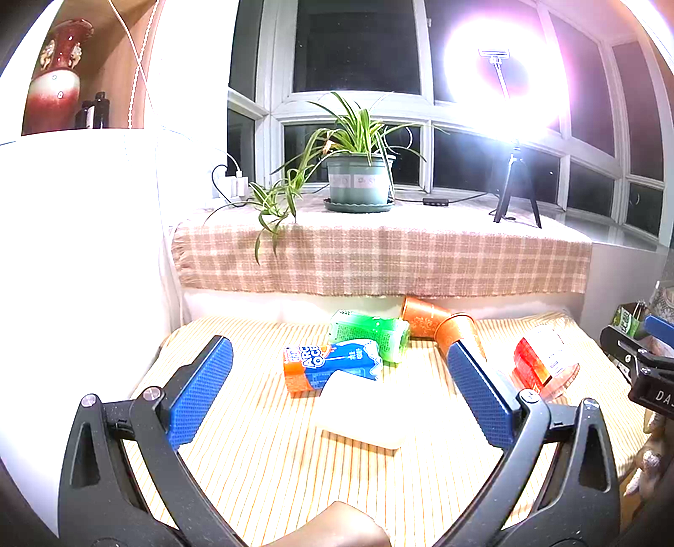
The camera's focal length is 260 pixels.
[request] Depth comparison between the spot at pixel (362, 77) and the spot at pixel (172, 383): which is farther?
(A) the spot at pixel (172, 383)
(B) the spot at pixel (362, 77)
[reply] (B)
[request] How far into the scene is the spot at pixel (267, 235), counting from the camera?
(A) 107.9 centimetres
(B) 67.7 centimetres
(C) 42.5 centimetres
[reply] (C)
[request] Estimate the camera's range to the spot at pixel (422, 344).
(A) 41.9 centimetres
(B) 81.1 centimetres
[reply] (A)
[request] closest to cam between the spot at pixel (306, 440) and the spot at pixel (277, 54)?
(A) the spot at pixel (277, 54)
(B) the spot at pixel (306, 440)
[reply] (B)
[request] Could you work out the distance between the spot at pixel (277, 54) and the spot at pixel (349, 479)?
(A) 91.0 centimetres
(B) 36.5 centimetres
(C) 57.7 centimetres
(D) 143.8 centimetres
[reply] (D)
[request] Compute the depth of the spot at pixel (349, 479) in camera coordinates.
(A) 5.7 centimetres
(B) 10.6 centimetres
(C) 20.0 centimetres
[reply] (C)
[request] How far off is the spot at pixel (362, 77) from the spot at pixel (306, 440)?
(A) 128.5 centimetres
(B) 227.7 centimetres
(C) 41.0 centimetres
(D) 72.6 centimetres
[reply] (A)
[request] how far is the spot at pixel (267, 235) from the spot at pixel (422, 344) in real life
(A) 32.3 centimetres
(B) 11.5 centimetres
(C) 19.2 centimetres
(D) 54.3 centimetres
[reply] (A)
